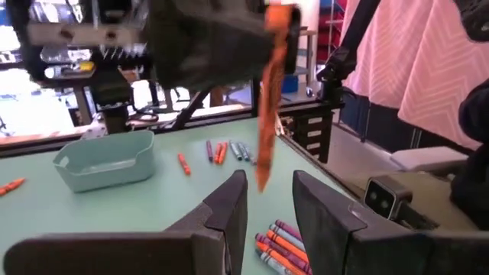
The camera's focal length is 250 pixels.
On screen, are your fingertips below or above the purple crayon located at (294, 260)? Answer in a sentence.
In the image, the fingertips are above the purple crayon located at (294, 260).
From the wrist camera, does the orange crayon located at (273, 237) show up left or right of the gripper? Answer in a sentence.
To line up with the orange crayon located at (273, 237), the gripper must shift right.
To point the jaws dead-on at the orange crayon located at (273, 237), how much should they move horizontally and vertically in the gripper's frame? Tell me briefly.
The gripper should go 0.022 meters right and 0.157 meters down.
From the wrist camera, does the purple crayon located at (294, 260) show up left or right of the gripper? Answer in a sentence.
To line up with the purple crayon located at (294, 260), the gripper must shift right.
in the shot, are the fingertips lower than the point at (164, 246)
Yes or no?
No.
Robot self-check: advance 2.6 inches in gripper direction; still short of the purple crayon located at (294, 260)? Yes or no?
Yes
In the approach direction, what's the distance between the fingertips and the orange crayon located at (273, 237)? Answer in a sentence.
Counting only the direction the gripper points, the orange crayon located at (273, 237) is ahead of the jaw tips by 0.145 meters.
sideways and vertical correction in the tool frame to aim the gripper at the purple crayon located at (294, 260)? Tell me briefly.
Move the gripper 0.042 meters right and 0.162 meters down.
